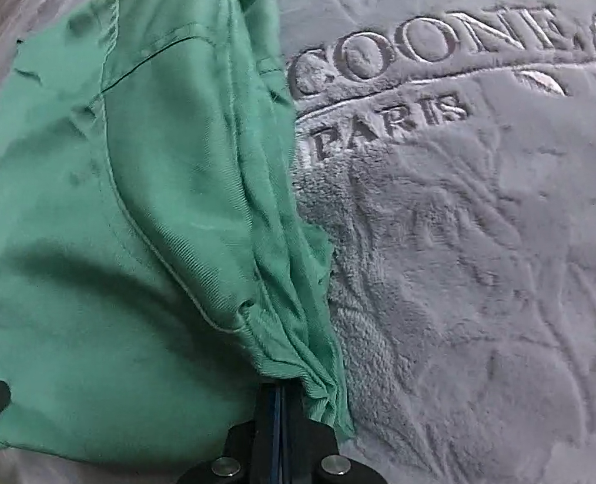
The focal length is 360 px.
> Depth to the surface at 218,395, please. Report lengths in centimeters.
The surface at 218,395 sits about 11.5cm away.
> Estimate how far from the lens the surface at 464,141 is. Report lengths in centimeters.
The surface at 464,141 sits about 11.4cm away.
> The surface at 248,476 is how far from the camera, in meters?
0.068m from the camera.
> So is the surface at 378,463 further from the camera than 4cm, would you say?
Yes
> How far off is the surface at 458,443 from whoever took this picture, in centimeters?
About 8.7cm.
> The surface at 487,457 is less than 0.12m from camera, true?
Yes
